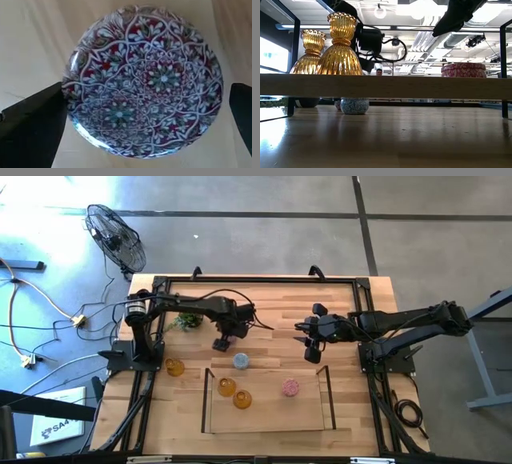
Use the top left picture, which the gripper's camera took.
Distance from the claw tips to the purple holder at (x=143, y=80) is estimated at 2.1 centimetres.
